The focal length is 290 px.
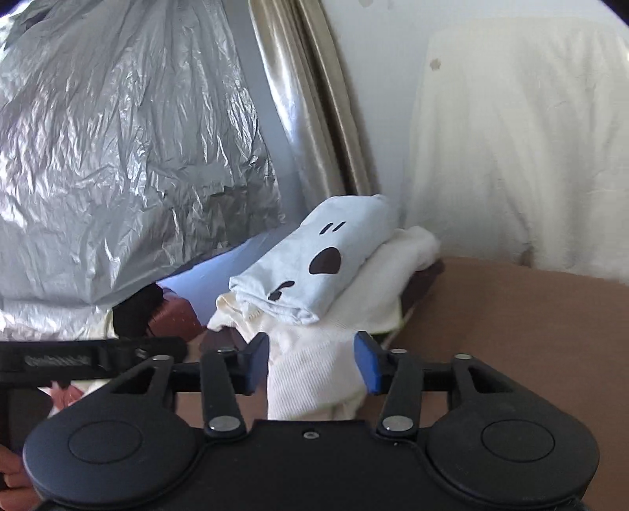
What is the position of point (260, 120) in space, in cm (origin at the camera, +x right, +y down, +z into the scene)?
(-18.6, -58.2, 100.4)

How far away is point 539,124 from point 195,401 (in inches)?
36.27

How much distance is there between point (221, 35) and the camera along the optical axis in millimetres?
784

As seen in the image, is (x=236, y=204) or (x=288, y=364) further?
(x=236, y=204)

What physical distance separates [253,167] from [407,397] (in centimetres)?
108.1

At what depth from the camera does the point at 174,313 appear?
0.623 m

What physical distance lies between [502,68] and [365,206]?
0.584 meters

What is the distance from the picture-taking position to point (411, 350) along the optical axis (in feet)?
1.358

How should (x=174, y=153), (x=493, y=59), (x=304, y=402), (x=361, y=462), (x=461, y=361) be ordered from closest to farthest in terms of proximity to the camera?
(x=361, y=462) → (x=461, y=361) → (x=304, y=402) → (x=493, y=59) → (x=174, y=153)

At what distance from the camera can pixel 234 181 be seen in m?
0.968

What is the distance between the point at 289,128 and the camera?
103.1cm

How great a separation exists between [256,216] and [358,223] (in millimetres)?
763

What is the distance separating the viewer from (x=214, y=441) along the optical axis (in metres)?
0.053

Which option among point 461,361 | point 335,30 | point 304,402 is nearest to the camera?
point 461,361

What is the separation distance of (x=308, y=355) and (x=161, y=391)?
0.867 ft

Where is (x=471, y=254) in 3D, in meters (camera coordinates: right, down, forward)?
(0.466, -0.053, 0.755)

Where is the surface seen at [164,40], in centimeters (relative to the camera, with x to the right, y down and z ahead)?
(-49.0, -78.7, 66.4)

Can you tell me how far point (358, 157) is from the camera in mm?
1218

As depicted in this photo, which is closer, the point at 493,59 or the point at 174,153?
the point at 493,59

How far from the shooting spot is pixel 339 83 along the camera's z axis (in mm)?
1071

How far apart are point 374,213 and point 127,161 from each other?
0.720 m

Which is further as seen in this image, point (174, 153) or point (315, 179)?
point (315, 179)

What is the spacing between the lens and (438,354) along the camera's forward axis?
0.390m
